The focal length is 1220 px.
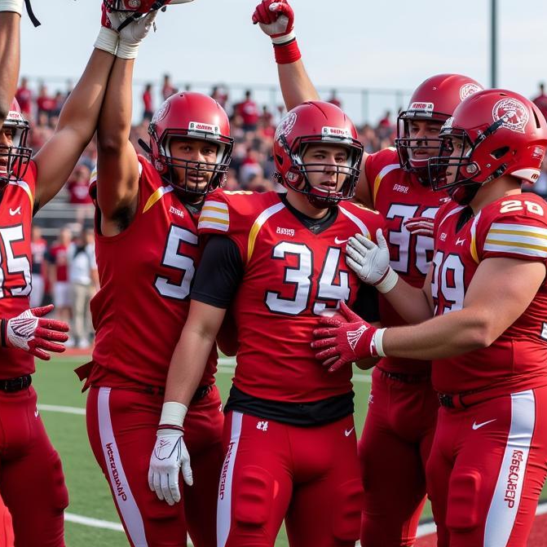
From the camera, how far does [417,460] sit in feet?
15.9

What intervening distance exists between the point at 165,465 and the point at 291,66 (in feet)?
6.35

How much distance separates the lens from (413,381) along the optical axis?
479cm

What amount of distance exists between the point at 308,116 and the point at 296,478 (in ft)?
4.25

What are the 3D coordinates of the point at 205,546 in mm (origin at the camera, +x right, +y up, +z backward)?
(-256, -1022, -4526)

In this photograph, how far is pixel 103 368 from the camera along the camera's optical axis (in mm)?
4498

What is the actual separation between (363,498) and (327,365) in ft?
1.59

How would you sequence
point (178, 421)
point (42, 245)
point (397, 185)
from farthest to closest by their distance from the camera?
point (42, 245) > point (397, 185) > point (178, 421)

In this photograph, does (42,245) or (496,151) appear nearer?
(496,151)

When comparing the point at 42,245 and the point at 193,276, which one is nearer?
the point at 193,276

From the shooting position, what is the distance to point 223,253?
169 inches

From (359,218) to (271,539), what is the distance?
4.10 feet

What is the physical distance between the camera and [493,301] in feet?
13.2

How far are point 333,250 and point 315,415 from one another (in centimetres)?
60

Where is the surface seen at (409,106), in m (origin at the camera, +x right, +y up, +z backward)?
(0.55, 0.68, -5.02)

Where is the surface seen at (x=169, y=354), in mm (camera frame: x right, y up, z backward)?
(-378, -294, -4440)

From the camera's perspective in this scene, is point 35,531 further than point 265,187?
No

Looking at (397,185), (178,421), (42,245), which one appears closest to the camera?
(178,421)

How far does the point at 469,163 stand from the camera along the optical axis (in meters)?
4.29

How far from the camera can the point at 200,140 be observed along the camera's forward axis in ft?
15.0

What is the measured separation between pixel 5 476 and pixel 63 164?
1190mm

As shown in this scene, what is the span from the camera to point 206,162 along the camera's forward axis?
4579 millimetres

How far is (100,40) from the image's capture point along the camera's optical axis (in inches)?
175
